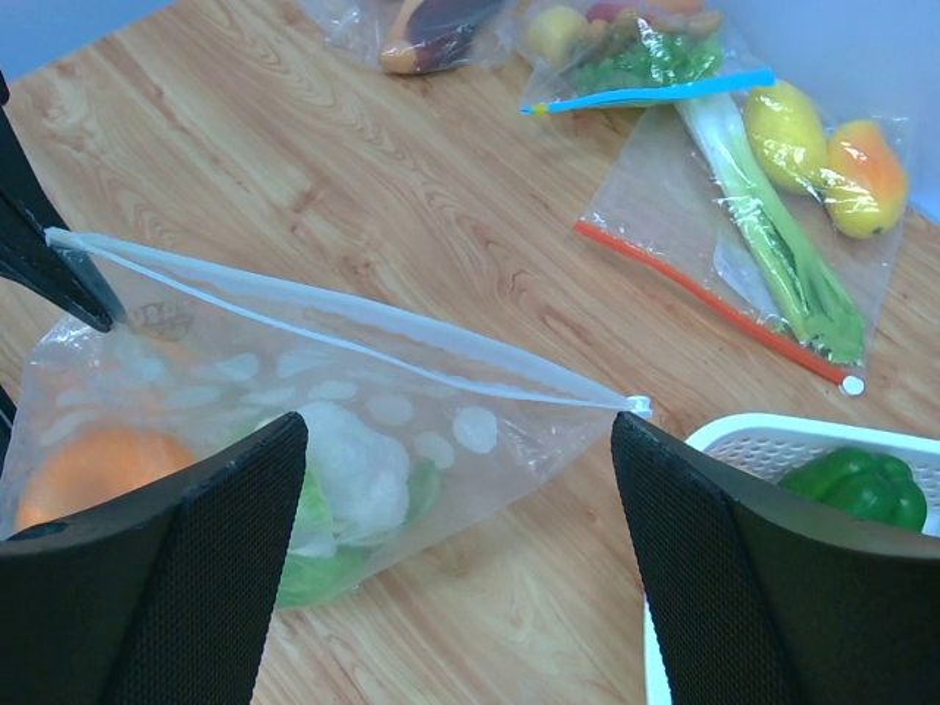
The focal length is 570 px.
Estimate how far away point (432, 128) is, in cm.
56.4
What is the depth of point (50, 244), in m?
0.156
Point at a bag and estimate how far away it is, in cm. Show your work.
Pixel: (622, 52)
Edge pixels: (527, 57), (744, 47)
Span in pixels = √((744 − 527)² + (57 − 47)²) = 217 px
Real span ≈ 20.0 cm
Distance = focal length × real span ÷ span in pixels = 570 × 20.0 ÷ 217 = 52.5 cm
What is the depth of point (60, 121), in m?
0.553
